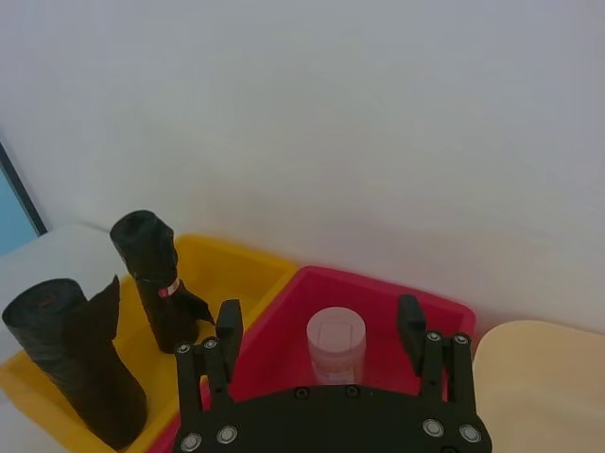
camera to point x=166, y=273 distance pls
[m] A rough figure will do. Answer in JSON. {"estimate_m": 0.35}
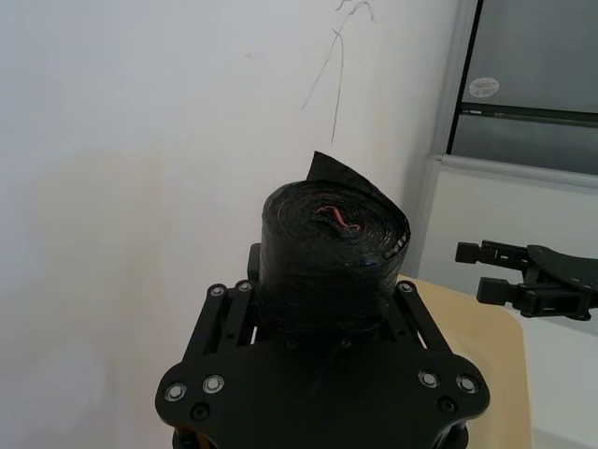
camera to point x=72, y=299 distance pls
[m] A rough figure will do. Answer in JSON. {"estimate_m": 0.19}
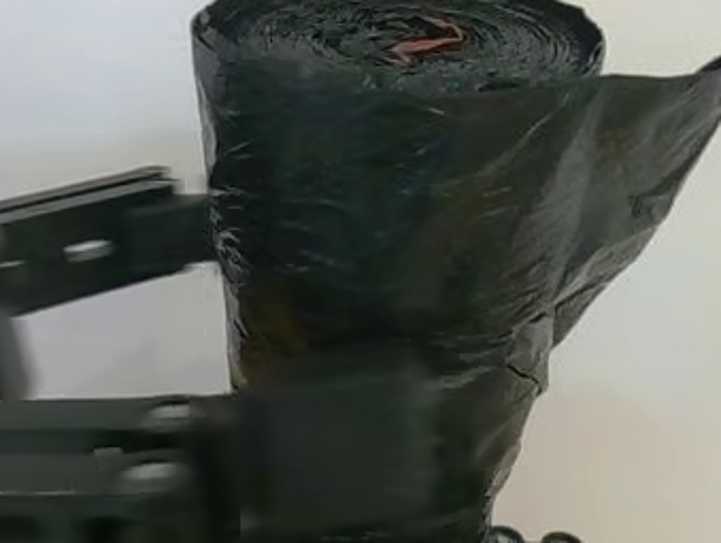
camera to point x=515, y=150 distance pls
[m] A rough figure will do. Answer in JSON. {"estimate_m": 0.08}
